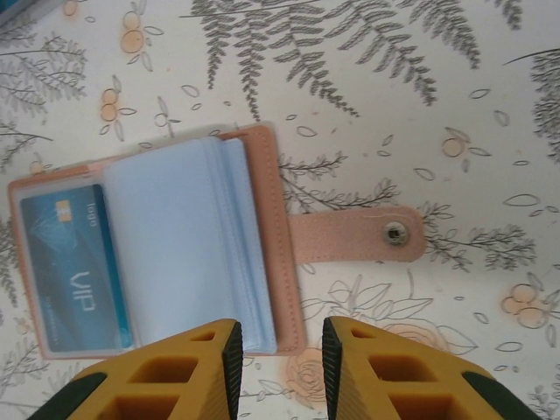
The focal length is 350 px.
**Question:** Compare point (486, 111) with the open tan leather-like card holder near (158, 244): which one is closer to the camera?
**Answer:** point (486, 111)

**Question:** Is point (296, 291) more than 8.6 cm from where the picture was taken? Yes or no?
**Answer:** yes

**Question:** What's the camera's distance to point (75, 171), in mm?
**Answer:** ~180 mm

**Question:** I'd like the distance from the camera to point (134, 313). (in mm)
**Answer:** ~173 mm

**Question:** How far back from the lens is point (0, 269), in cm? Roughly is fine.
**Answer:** ~21 cm

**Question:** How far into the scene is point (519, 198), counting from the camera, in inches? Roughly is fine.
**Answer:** ~5 in

